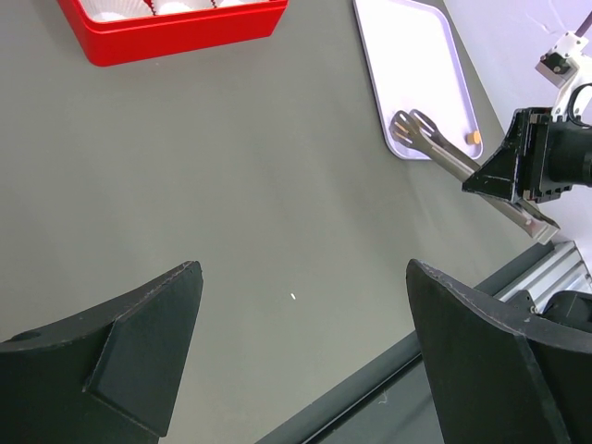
On which side, left or right, of the fingers is the red tray at (146, 37)? Tell me briefly. -> left
Quick check: fingertips to the red tray at (146, 37), along the approach axis, how far? [centimetres] Tell me briefly. -> Close to 31.5 centimetres.
